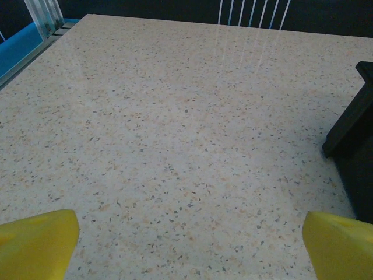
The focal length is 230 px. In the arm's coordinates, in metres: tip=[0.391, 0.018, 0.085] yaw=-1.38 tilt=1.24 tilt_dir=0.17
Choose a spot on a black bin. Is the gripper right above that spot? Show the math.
Black bin: at (352, 125)
Going straight down, the gripper lands at: (183, 270)
Gap right in the picture ~ 0.132 m
Gap up in the picture ~ 0.096 m
Picture right, in the arm's axes = (cos(yaw), sin(yaw)) = (cos(-1.38), sin(-1.38)) = (0.190, -0.982)
Picture up, in the arm's axes = (-sin(yaw), cos(yaw)) = (0.982, 0.190)
Move = gap right * picture right + gap up * picture up = 0.132 * (0.190, -0.982) + 0.096 * (0.982, 0.190) = (0.119, -0.111) m
New position = tip + move = (0.391, 0.018) + (0.119, -0.111) = (0.510, -0.093) m
Distance to move = sqrt(0.119**2 + (-0.111)**2) = 0.163 m
Lined up (within 0.02 m)? 0.163 >= 0.02, so no
